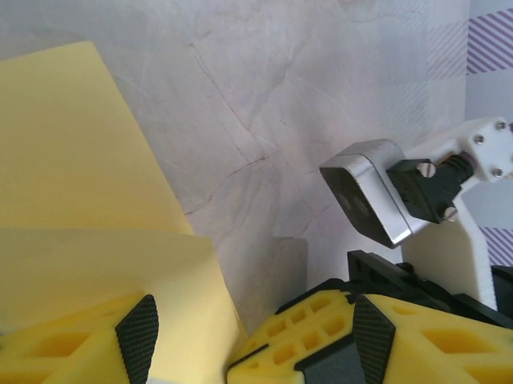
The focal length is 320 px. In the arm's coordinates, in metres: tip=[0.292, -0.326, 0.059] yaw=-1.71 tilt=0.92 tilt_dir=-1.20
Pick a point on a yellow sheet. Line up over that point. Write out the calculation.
Yellow sheet: pixel (78, 167)
Where the gripper would land: (176, 283)
Gap right in the picture ≈ -0.033 m
Gap up in the picture ≈ 0.043 m
Picture right, in the arm's axes = (cos(yaw), sin(yaw)) = (cos(-1.71), sin(-1.71)) = (-0.139, -0.990)
Picture up, in the arm's axes = (-sin(yaw), cos(yaw)) = (0.990, -0.139)
Move = gap right × picture right + gap up × picture up = -0.033 × (-0.139, -0.990) + 0.043 × (0.990, -0.139) = (0.047, 0.027) m
New position = tip + move = (0.292, -0.326) + (0.047, 0.027) = (0.339, -0.299) m
Distance to move = √(0.047² + 0.027²) = 0.054 m
Already lined up (within 0.02 m)? 0.054 ≥ 0.02, so no
